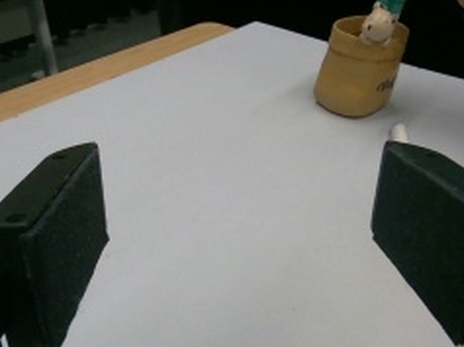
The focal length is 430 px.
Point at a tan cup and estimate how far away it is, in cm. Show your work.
Location: (359, 65)
Opposite edges: (325, 55), (395, 76)
Size in pixels = √((395 − 325)² + (76 − 55)²) = 73 px
Physical size ≈ 6.9 cm
Distance from the camera = focal length × physical size / size in pixels = 430 × 6.9 / 73 = 40.6 cm
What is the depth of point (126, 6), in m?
2.598
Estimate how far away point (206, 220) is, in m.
0.309
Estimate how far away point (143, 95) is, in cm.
46.0
